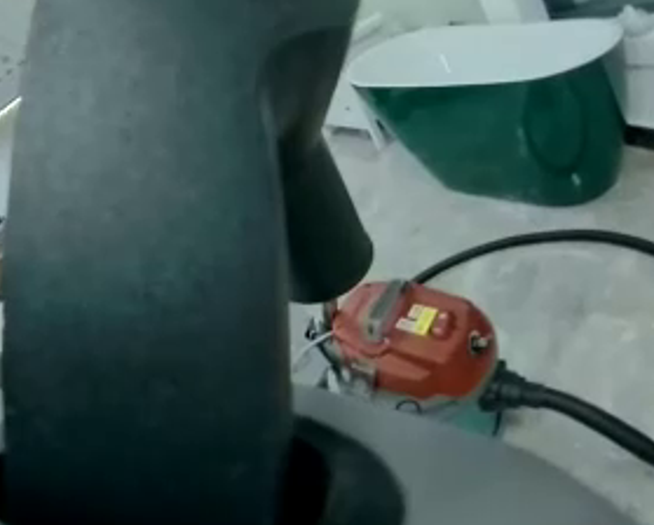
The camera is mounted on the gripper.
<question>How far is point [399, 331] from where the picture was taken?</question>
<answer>Approx. 0.68 m</answer>
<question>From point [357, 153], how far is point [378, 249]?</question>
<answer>Approx. 1.21 m</answer>
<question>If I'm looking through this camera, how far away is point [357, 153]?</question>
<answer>Approx. 2.62 m</answer>
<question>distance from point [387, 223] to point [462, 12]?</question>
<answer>Approx. 1.24 m</answer>
